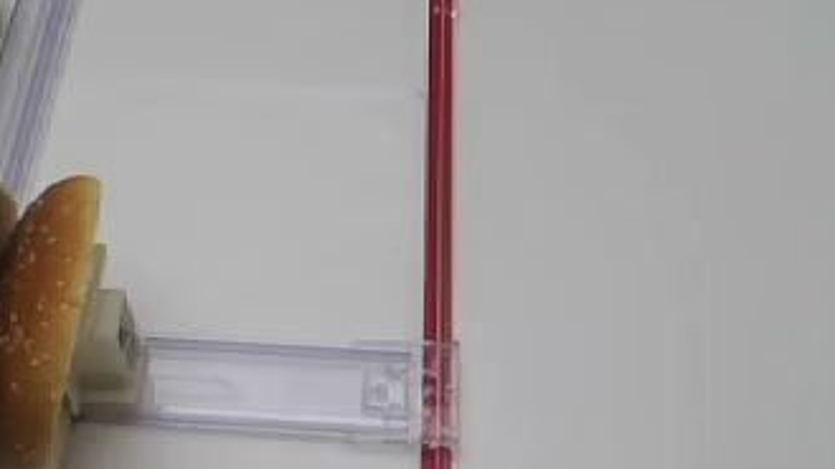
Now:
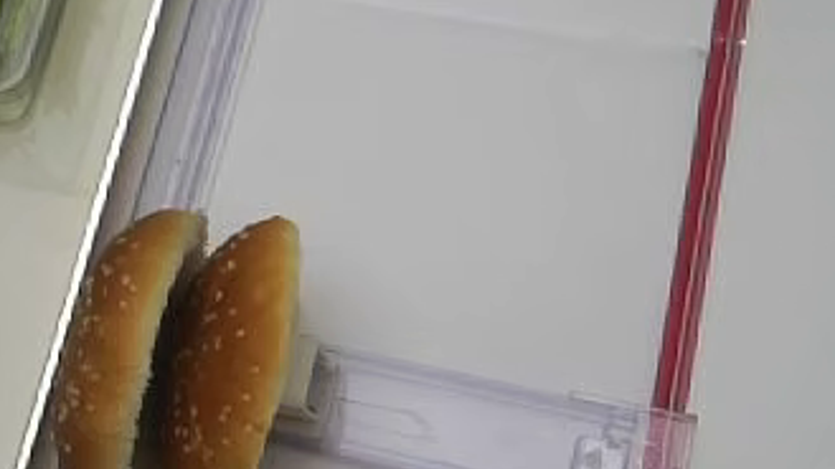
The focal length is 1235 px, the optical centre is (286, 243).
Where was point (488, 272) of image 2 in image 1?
[271, 263]
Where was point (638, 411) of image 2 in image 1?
[411, 347]
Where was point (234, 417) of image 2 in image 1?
[50, 302]
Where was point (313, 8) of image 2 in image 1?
[101, 90]
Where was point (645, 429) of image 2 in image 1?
[420, 359]
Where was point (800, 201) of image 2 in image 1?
[515, 186]
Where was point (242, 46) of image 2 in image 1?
[41, 121]
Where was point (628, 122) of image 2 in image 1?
[371, 146]
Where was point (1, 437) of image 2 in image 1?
out of view
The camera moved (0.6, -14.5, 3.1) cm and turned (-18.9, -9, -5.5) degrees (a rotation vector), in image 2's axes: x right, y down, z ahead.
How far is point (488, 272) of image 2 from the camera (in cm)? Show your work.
In image 1: (271, 263)
Lens distortion: small
Corrected for the turn = (271, 263) rotated by (18.9, 9, 5.5) degrees = (491, -152)
Shift in y = -152 - 272 = -424 px
Pixels from centre = -152 - 243 = -395 px
Depth = (focal length × move down - pixels from centre × move ahead) / shift = (1235 × (-14.5) - (-395) × 3.1) / (-424) = (-17907.5 - (-1224.5)) / (-424) = -16683 / (-424) = 39.3 cm
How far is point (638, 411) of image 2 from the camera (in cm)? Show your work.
In image 1: (411, 347)
Lens distortion: small
Corrected for the turn = (411, 347) rotated by (18.9, 9, 5.5) degrees = (628, -48)
Shift in y = -48 - 411 = -459 px
Pixels from centre = -48 - 243 = -291 px
Depth = (focal length × move down - pixels from centre × move ahead) / shift = (1235 × (-14.5) - (-291) × 3.1) / (-459) = (-17907.5 - (-902.1)) / (-459) = -17005.4 / (-459) = 37.0 cm
